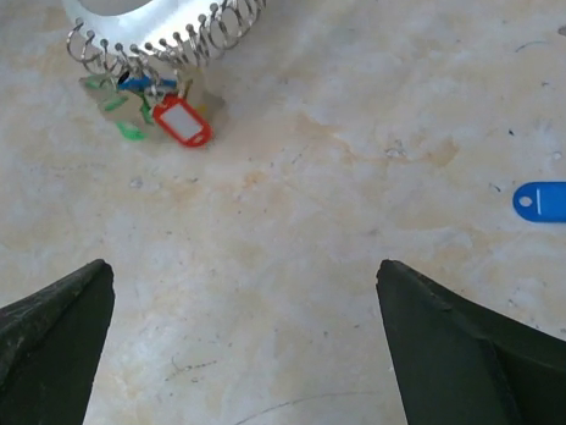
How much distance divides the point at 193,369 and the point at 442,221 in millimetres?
159

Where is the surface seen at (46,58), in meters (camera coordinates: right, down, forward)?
(-0.201, -0.131, 0.394)

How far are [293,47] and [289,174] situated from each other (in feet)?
0.31

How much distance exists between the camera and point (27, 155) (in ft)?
1.18

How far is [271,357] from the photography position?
0.848ft

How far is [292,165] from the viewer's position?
11.62 inches

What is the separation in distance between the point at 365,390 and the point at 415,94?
0.17 meters

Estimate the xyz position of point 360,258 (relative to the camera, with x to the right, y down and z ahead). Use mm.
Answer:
(42, 25, 264)

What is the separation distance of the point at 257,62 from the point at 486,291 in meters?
0.21

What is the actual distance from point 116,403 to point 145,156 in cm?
15.9

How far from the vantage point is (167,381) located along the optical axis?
26.9 centimetres

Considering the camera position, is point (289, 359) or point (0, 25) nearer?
point (289, 359)

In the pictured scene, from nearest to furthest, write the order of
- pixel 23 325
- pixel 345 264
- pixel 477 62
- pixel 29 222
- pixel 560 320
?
pixel 23 325 → pixel 560 320 → pixel 345 264 → pixel 477 62 → pixel 29 222

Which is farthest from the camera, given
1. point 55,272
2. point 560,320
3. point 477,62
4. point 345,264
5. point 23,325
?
point 55,272

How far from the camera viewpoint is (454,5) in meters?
0.30

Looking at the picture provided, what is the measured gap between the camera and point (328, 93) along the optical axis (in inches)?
12.05

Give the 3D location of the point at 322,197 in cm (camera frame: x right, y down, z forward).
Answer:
(2.3, -0.9, 28.3)

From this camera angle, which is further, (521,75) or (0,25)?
(0,25)

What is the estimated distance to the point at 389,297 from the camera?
5.49 inches

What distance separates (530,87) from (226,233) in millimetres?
193

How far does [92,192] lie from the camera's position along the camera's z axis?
33.0 centimetres

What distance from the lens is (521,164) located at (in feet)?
0.85
